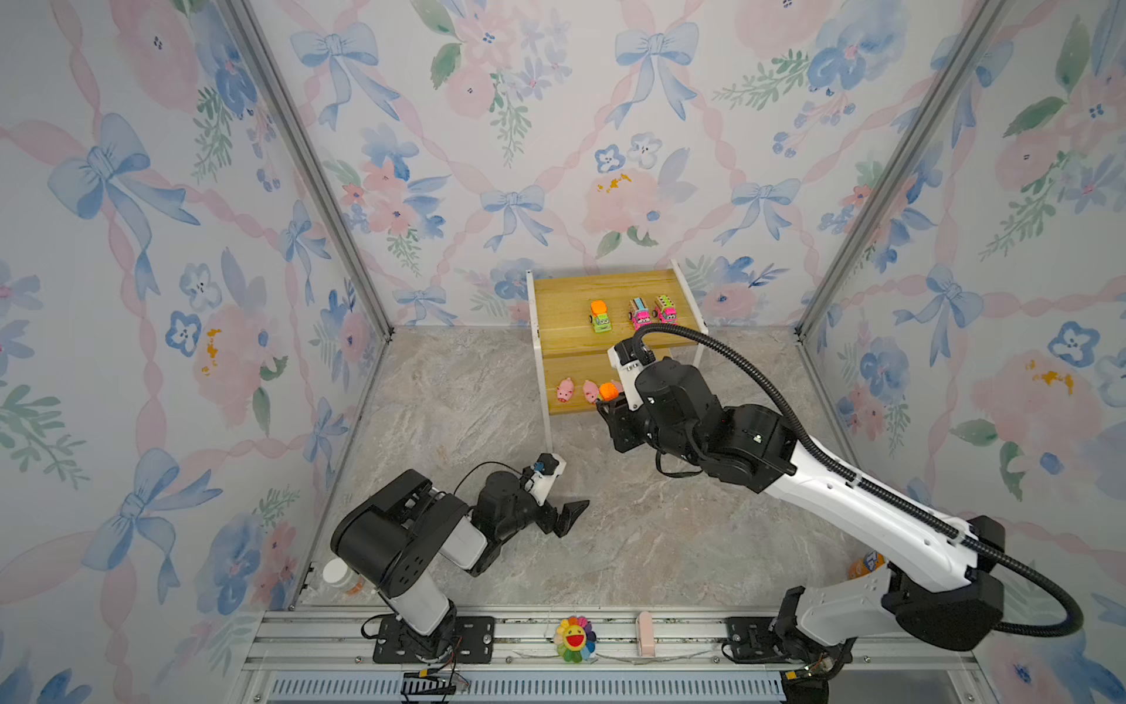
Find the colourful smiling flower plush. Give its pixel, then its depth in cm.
(575, 637), 75.9 cm
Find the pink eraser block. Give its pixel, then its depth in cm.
(647, 643), 72.7 cm
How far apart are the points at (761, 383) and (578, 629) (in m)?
0.577
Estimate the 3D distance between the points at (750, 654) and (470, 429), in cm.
70.1
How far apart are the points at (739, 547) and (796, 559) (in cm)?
10.5
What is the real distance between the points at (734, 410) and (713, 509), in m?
0.492
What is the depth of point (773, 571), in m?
0.830
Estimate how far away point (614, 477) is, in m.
0.952
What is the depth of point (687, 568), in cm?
83.8
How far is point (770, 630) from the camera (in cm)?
75.5
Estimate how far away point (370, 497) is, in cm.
51.0
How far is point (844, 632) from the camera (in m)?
0.584
